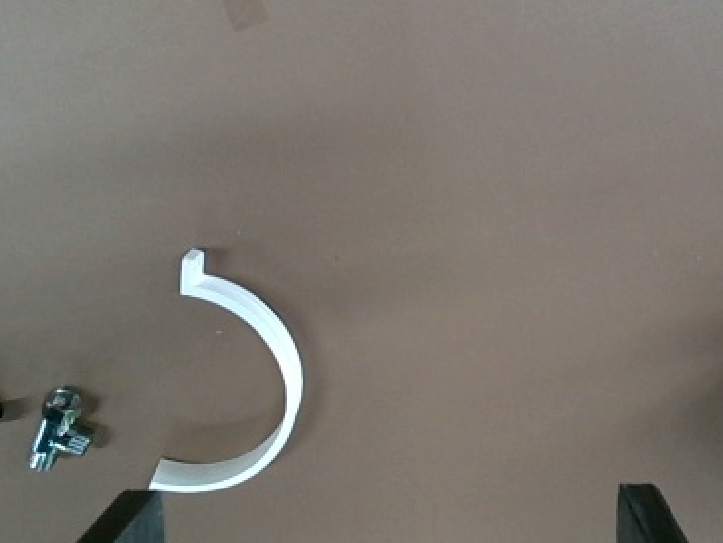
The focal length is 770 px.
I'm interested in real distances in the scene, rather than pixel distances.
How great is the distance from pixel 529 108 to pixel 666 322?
181mm

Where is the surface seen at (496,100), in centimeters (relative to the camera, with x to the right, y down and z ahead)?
(8.7, -11.1, 48.3)

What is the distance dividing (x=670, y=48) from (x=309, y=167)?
0.245m

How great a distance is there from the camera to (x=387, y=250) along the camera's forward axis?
0.525 metres

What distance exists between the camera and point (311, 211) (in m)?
0.520

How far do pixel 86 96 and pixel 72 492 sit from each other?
0.299m

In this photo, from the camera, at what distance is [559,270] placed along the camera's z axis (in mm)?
518

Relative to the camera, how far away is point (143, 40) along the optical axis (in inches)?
19.37

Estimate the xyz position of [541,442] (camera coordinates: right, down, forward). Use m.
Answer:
(0.134, 0.126, 0.565)

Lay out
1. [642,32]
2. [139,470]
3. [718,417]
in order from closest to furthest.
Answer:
[642,32] < [718,417] < [139,470]

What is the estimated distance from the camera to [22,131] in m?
0.520

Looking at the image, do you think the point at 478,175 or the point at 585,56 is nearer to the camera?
the point at 585,56

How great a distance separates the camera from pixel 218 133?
19.99 inches

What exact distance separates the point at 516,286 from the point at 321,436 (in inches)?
7.16

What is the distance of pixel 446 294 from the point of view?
0.532 metres

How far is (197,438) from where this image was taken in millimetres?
587

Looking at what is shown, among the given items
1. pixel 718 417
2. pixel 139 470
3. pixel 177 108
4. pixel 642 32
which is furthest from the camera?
pixel 139 470

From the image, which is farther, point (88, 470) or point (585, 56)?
point (88, 470)

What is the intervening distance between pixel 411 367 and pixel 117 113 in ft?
0.858

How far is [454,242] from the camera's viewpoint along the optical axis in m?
0.519

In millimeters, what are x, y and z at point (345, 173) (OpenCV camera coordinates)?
(-9, -65, 509)

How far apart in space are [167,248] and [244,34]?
155mm

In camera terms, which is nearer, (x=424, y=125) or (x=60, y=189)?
(x=424, y=125)
